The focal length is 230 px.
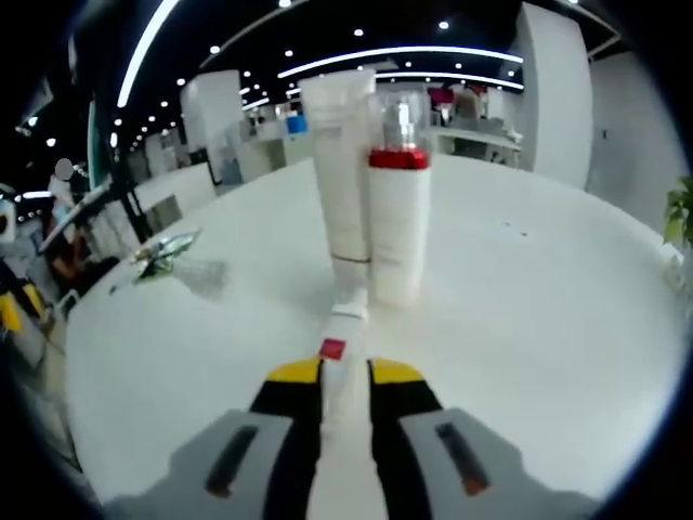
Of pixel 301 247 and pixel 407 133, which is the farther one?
pixel 301 247

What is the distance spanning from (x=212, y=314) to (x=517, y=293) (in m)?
0.308

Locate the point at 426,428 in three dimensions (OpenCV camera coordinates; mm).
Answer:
(26, 55, 55)

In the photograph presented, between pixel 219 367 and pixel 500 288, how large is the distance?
0.876 feet

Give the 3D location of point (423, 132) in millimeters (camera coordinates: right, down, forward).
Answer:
(46, -75, 115)

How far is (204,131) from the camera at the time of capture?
3162 mm

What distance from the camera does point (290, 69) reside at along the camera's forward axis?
403.5cm

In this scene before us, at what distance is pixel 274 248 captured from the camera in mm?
287

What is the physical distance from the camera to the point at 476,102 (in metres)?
2.478

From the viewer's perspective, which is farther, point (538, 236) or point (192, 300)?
point (538, 236)

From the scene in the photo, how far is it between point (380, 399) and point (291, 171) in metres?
0.689

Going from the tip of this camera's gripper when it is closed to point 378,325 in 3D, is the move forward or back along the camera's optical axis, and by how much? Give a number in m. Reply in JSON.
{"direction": "forward", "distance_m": 0.048}

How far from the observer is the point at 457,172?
0.523 m

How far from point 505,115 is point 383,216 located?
6401 mm

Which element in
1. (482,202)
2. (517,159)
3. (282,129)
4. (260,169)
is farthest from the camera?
(260,169)

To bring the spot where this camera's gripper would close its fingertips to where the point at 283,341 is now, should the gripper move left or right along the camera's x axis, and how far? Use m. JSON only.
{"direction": "left", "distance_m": 0.062}

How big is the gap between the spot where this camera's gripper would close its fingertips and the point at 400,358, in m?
0.038

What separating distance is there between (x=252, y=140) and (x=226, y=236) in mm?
3463

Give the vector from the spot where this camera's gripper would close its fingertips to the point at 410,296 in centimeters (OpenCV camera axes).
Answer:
(4.2, -2.4, 5.2)

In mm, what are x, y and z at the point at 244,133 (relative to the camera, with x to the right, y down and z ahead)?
(-1749, -2133, 3170)

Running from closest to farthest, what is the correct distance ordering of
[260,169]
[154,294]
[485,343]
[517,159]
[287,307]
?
[485,343] → [287,307] → [154,294] → [517,159] → [260,169]

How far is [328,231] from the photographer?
0.188 m

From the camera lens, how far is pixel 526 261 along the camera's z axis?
21.3 centimetres

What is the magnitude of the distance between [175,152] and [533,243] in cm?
587.7

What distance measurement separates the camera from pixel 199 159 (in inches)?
137.89

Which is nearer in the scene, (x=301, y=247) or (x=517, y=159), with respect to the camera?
(x=301, y=247)

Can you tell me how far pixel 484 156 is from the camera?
2.389m
